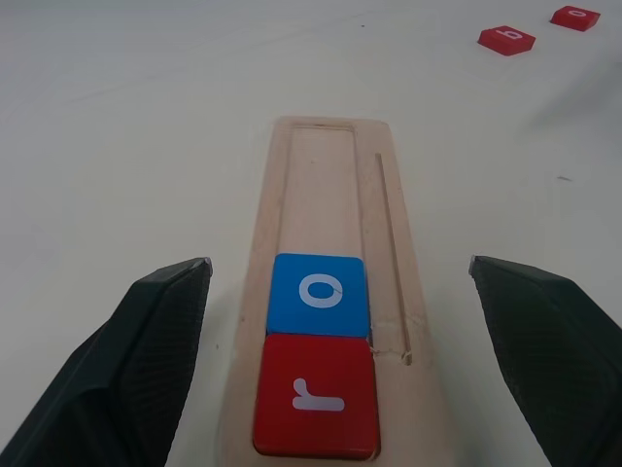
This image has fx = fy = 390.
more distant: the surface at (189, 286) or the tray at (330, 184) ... the tray at (330, 184)
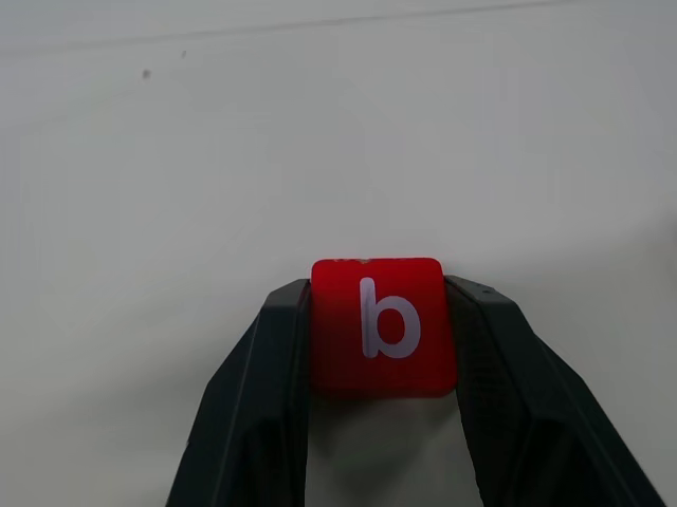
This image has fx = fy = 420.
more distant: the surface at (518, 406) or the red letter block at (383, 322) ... the red letter block at (383, 322)
